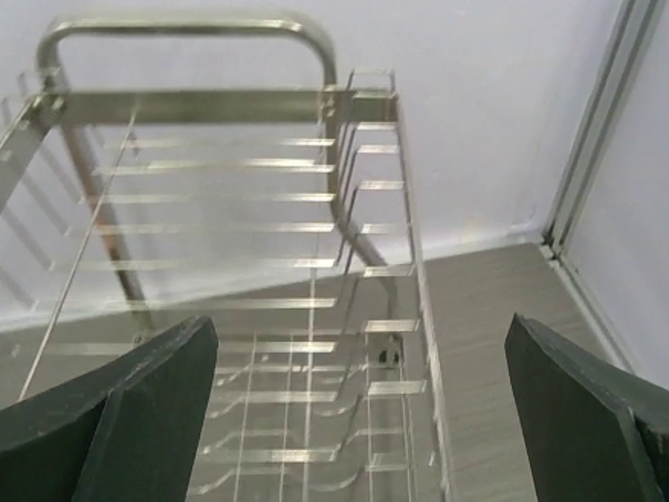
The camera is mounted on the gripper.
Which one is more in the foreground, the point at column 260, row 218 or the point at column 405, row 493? the point at column 405, row 493
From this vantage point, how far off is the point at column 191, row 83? 591 millimetres
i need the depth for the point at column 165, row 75 580 millimetres
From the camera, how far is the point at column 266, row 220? 735 millimetres
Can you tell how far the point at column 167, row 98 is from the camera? 428 millimetres
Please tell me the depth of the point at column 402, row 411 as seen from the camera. 649 millimetres
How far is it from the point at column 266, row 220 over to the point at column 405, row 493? 349 millimetres
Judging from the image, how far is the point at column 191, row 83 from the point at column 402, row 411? 403 millimetres
